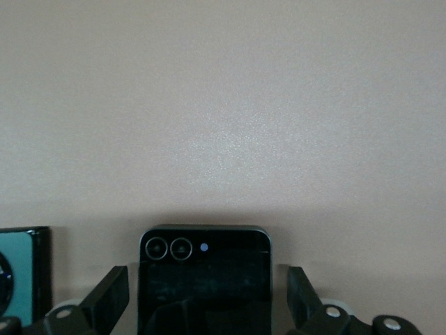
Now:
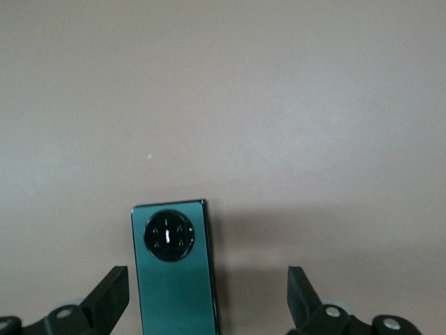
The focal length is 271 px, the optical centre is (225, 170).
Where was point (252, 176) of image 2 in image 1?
[122, 194]
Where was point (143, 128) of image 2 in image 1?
out of view
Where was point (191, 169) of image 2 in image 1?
[31, 179]
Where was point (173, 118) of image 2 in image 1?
[9, 99]
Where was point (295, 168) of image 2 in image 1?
[186, 186]
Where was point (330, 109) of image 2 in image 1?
[241, 103]
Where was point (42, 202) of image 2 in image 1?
out of view
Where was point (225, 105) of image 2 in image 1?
[90, 86]
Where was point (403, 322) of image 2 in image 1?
on the gripper
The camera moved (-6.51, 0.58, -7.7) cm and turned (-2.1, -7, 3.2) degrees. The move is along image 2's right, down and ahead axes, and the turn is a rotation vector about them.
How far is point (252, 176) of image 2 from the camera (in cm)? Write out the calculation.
In image 1: (122, 194)
Lens distortion: small
Corrected for the turn = (122, 194) rotated by (2.1, 7, -3.2) degrees = (160, 188)
Disparity in x = 160 - 252 = -92 px
Pixels from centre = 160 - 225 = -65 px
Depth = (focal length * move right - pixels from centre * move ahead) / disparity = (271 * (-6.51) - (-65) * (-7.7)) / (-92) = (-1764.21 - 500.5) / (-92) = -2264.71 / (-92) = 24.6 cm
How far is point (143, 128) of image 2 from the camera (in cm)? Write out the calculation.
In image 1: out of view, so can't triangulate
Depth ≈ 26.0 cm
